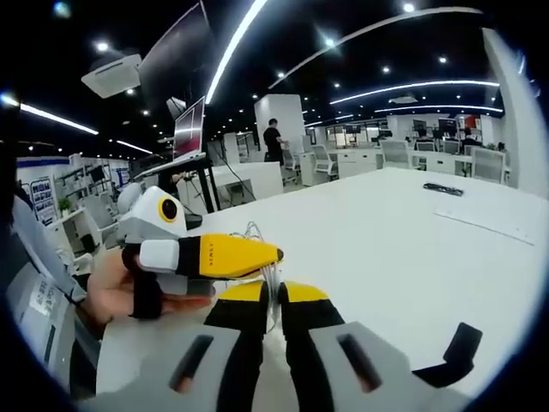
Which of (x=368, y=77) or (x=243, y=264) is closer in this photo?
(x=243, y=264)

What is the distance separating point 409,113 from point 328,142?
3.403 meters

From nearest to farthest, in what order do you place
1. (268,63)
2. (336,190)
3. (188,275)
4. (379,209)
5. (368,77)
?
(188,275) < (379,209) < (336,190) < (268,63) < (368,77)

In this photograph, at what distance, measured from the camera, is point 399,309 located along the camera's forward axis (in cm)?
11.7

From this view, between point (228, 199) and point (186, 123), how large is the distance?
1.573 m

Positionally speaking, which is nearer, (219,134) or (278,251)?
(278,251)

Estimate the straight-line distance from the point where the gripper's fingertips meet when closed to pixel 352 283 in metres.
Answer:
0.093

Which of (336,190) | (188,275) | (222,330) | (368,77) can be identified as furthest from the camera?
(368,77)

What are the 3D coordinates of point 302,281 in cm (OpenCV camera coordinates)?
(3.3, 8.9, 19.5)

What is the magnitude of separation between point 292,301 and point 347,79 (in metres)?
5.074

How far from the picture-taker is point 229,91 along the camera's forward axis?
3899 mm

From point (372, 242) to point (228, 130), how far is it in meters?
5.726

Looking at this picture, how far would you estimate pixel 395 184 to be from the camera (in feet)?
1.737

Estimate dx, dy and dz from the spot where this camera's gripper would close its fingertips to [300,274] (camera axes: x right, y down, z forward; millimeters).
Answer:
(21, 30, 80)

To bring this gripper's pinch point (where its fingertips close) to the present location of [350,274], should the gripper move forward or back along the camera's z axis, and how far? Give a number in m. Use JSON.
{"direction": "forward", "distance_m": 0.061}

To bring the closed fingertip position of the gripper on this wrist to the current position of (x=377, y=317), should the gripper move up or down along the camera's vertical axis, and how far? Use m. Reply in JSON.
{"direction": "down", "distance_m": 0.046}

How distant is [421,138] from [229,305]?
4275 mm

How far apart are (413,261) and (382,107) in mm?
6613

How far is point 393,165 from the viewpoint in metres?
1.882

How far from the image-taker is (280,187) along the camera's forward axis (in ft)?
7.010

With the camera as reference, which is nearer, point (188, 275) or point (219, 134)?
point (188, 275)

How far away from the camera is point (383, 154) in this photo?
1965mm

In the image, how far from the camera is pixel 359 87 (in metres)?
3.900

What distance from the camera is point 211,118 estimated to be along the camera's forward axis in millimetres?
5009

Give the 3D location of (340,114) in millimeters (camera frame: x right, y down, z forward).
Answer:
(2181, -2903, 5084)

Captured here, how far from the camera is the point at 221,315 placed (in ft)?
0.232

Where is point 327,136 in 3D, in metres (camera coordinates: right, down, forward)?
(1.633, -2.050, 5.101)
